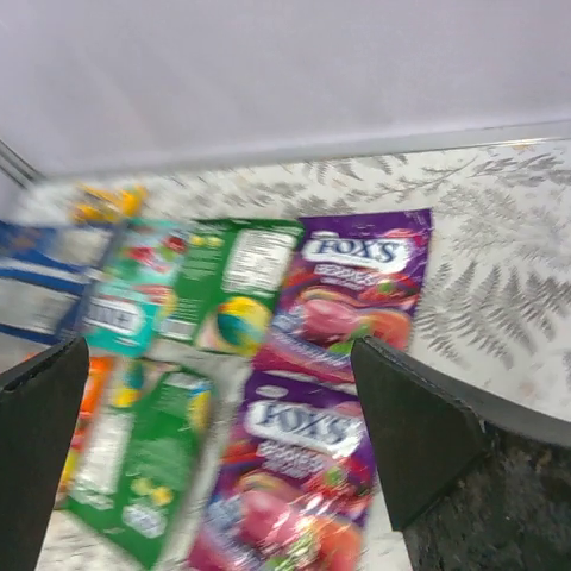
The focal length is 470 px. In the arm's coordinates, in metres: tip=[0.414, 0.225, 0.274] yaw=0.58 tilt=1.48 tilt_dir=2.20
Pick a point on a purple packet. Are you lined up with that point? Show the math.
Purple packet: pixel (295, 488)
Going straight down, the gripper lands at: (380, 488)
Offset right in the image ≈ -0.061 m
Offset up in the image ≈ 0.004 m
Image right, in the arm's axes = (cos(yaw), sin(yaw)) = (cos(0.58), sin(0.58)) = (0.836, 0.548)
Image up, in the arm's axes = (-sin(yaw), cos(yaw)) = (-0.548, 0.836)
Move = offset right * image right + offset up * image up = -0.061 * (0.836, 0.548) + 0.004 * (-0.548, 0.836) = (-0.053, -0.030) m
Target = tip + move = (0.414, 0.225) + (-0.053, -0.030) = (0.361, 0.195) m
Distance to move = sqrt((-0.053)^2 + (-0.030)^2) = 0.061 m
Lined up (within 0.02 m)? 0.061 >= 0.02, so no
